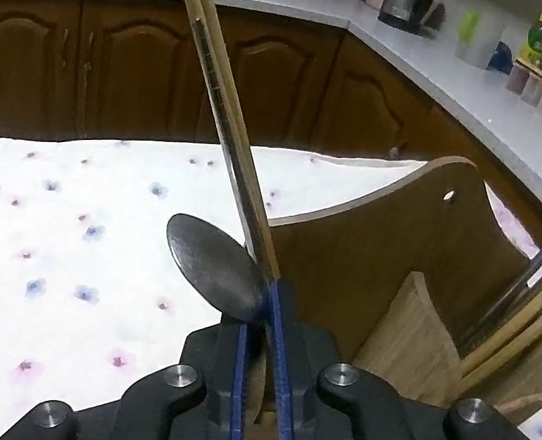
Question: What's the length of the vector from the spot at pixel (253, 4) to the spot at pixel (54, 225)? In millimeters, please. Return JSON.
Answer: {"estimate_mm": 982}

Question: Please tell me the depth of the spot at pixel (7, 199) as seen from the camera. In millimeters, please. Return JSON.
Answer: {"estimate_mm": 358}

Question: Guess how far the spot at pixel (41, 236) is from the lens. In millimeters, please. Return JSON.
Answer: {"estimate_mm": 339}

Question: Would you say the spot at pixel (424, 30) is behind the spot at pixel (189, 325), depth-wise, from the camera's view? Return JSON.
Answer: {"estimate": true}

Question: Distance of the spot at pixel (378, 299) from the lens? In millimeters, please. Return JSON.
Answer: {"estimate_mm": 208}

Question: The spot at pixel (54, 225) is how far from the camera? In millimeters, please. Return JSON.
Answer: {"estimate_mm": 353}

